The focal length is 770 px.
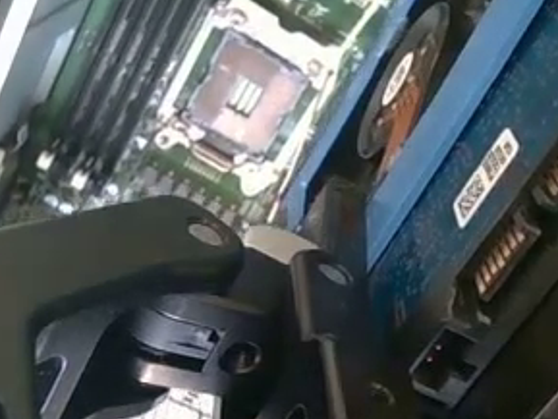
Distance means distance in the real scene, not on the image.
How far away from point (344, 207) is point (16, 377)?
0.270 ft

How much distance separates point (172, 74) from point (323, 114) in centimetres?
8.7

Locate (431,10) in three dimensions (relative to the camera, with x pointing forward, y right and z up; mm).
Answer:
(167, 33, 43)

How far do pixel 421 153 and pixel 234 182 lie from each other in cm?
35.0

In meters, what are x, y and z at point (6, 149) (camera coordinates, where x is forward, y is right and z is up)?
(0.447, -0.147, 0.031)

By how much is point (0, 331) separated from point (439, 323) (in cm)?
5.6

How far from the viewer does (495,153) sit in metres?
0.11

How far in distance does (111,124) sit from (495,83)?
0.37 metres

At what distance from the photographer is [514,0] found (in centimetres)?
11.8

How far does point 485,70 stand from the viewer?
0.388ft

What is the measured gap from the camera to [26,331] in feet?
0.27

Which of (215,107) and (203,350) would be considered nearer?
(203,350)

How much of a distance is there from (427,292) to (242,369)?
0.03 meters

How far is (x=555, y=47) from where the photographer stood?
0.342 ft

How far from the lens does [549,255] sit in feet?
0.32

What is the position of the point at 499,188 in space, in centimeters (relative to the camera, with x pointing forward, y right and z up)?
(10.4, 3.0, 0.3)

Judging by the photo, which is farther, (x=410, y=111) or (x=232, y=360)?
(x=410, y=111)

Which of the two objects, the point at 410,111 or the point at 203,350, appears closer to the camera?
the point at 203,350

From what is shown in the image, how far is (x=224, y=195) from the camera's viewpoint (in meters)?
0.48

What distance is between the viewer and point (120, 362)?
10.3 cm

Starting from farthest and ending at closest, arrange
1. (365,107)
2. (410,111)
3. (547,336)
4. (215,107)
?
(215,107) > (365,107) > (410,111) > (547,336)

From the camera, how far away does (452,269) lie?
0.11 m

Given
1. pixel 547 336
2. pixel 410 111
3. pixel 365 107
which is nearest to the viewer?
pixel 547 336
